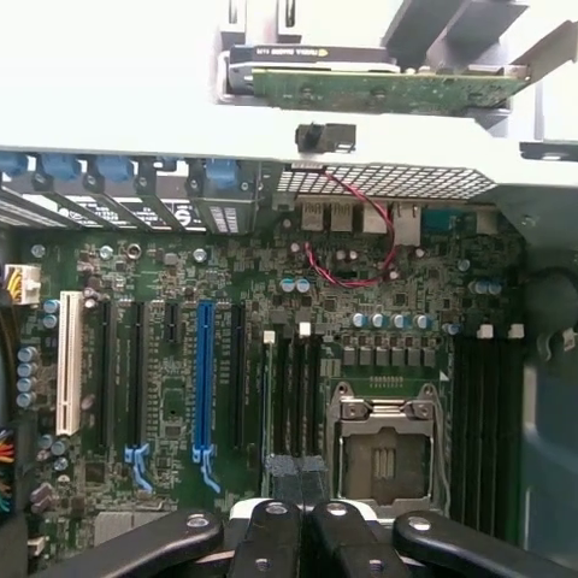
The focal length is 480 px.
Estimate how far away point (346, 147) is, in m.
0.156
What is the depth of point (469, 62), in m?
0.325
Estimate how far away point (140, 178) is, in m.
0.192
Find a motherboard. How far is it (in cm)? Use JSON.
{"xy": [194, 366], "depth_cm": 30.2}
